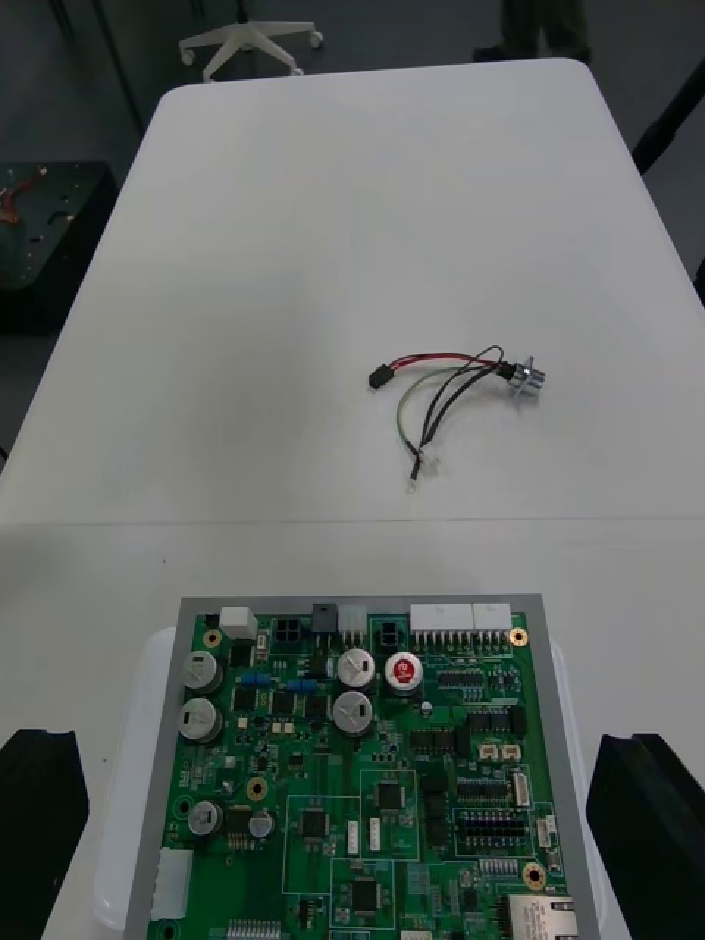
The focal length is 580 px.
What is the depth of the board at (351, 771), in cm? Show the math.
Actual size: about 17.1 cm
Edges: (174, 771), (548, 771)
Size in the image = 548 - 174 = 374 px
Distance from the camera = focal length * actual size / size in the image = 580 * 17.1 / 374 = 26.5 cm
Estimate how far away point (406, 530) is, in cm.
49.2
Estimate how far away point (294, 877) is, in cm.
24.3
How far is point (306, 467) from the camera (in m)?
0.536
